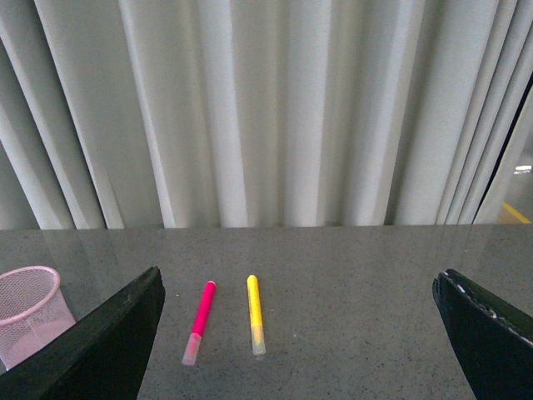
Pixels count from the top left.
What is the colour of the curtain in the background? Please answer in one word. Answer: White
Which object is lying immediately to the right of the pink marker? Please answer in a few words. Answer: A yellow marker
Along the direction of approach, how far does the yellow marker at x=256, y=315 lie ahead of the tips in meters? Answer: Approx. 0.238 meters.
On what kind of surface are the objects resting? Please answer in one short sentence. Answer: The objects are resting on a flat, dark grey surface.
